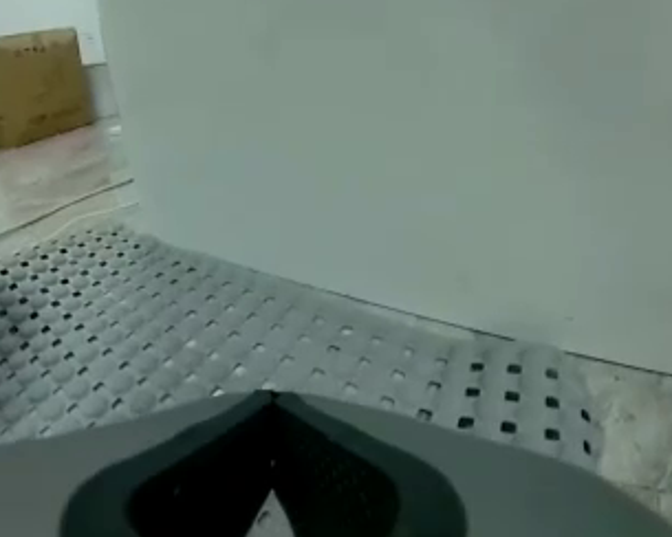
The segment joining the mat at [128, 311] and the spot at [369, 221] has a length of 251 millimeters.
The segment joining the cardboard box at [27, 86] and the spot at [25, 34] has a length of 322 millimeters.
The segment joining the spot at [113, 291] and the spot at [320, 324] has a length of 228 millimeters.
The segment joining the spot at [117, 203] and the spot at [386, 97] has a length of 529 millimeters.
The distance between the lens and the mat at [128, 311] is 291 millimeters.
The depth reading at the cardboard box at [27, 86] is 1200 millimeters.
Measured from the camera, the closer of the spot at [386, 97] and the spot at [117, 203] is the spot at [386, 97].
